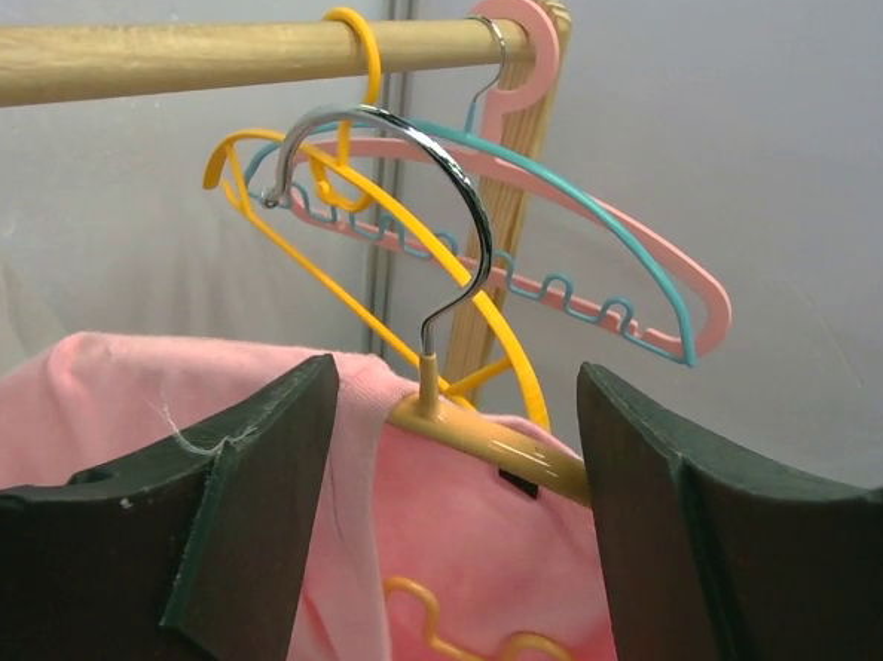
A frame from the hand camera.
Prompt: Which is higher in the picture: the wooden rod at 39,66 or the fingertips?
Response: The wooden rod at 39,66

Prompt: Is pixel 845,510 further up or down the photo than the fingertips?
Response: Down

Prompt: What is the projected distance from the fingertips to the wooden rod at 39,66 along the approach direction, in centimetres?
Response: About 12.1 centimetres

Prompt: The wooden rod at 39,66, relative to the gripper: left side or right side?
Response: Left

